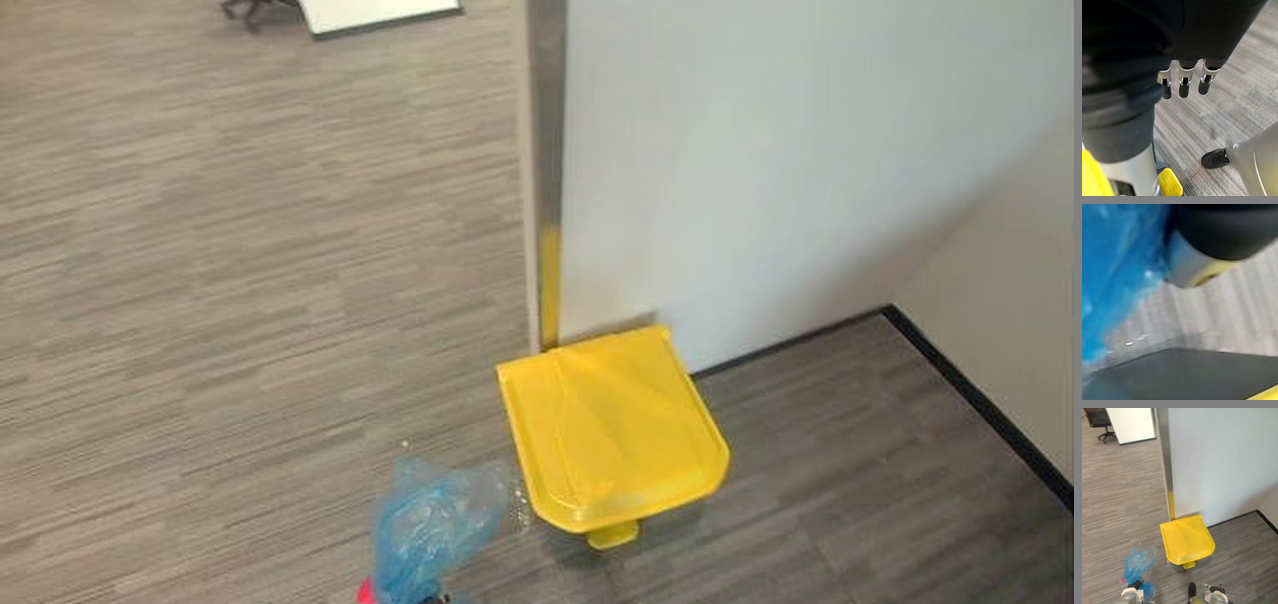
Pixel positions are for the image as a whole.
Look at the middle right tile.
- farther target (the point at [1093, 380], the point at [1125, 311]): The point at [1093, 380].
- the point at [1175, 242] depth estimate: 86 millimeters.
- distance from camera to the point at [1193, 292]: 770 millimeters.
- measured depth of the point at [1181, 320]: 742 millimeters.
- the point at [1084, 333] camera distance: 92 millimeters.
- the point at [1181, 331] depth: 740 millimeters.
